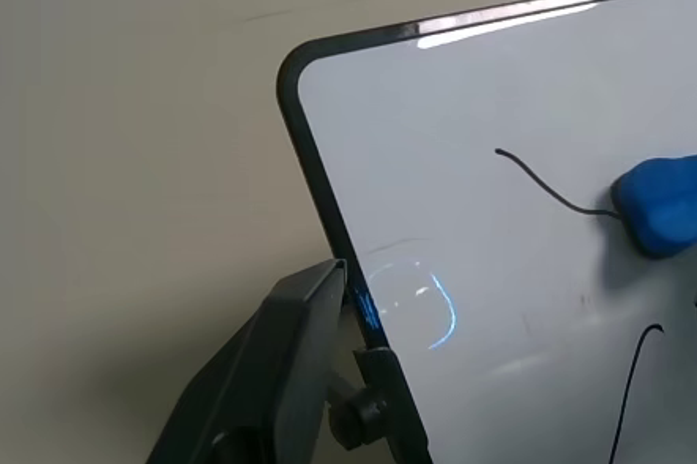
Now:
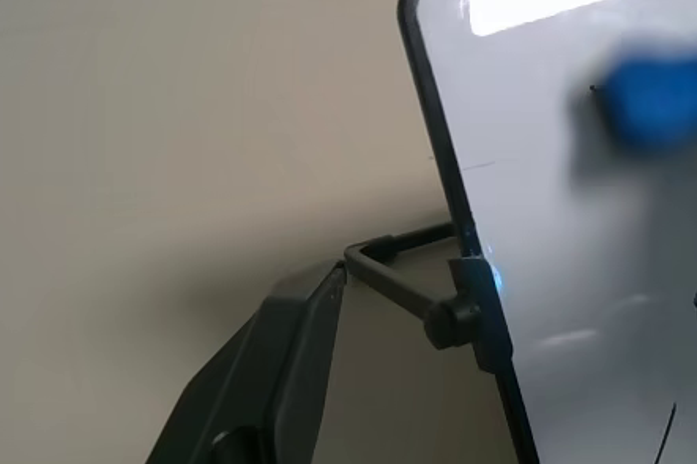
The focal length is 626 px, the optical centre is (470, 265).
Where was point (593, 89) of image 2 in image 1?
[499, 152]
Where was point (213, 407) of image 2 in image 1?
on the gripper
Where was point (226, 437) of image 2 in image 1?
on the gripper
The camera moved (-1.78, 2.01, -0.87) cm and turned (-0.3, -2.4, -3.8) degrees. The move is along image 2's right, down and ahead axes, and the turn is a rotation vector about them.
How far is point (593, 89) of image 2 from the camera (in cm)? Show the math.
In image 1: (499, 152)
Lens distortion: small
Without the rotation = (499, 152) rotated by (0.3, 2.4, 3.8) degrees = (533, 151)
Disparity in y = 151 - 89 = 62 px
Pixels from centre = 151 - 265 = -114 px
Depth = (focal length × move down - pixels from centre × move ahead) / disparity = (626 × 2.01 - (-114) × (-0.87)) / 62 = (1258.26 - 99.18) / 62 = 1159.08 / 62 = 18.7 cm
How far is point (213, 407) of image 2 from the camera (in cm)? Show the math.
In image 1: it moves with the camera, so can't triangulate
Depth by eye ≈ 8.0 cm
